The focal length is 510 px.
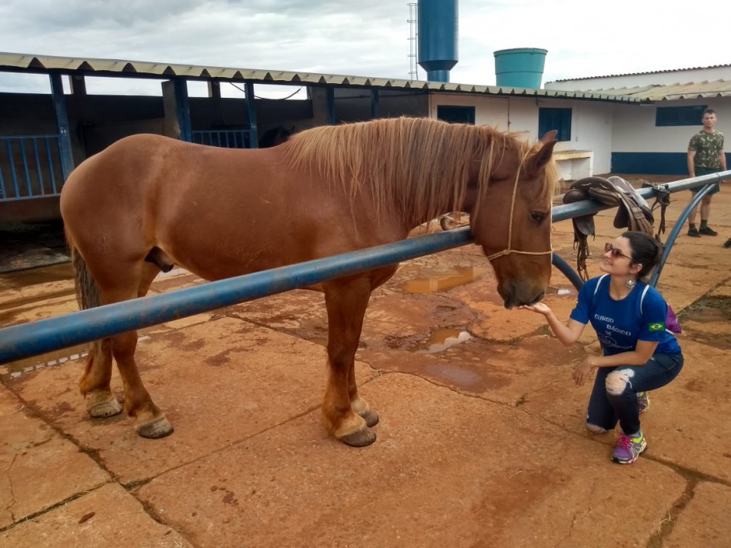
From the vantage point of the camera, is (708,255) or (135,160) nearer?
(135,160)

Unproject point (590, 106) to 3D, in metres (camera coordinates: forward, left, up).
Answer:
(17.78, -7.86, 5.85)

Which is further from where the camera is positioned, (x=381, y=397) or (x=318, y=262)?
(x=381, y=397)

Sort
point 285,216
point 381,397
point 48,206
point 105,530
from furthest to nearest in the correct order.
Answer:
1. point 48,206
2. point 381,397
3. point 285,216
4. point 105,530

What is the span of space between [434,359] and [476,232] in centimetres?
166

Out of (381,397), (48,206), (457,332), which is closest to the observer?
(381,397)

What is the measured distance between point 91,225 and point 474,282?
410 cm

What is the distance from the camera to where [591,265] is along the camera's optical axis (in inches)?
251

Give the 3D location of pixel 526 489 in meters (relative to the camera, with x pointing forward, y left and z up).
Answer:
(2.25, -0.71, -0.95)

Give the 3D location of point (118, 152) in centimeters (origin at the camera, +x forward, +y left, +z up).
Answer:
(272, 132, 65)

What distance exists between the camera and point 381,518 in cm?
208

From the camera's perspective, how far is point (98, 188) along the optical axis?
2670 millimetres

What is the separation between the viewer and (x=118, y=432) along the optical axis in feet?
9.32

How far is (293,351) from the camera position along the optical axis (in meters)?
3.93

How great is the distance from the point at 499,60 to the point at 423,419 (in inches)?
772

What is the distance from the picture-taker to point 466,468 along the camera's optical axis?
241 centimetres

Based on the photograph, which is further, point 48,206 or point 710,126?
point 48,206

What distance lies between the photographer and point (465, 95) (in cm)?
1245

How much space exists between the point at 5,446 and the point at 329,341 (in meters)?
1.80

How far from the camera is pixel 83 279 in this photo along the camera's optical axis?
3062 millimetres

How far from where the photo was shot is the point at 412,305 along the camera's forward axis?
501 centimetres

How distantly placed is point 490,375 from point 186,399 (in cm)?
198

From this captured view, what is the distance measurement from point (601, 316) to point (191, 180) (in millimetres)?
2187
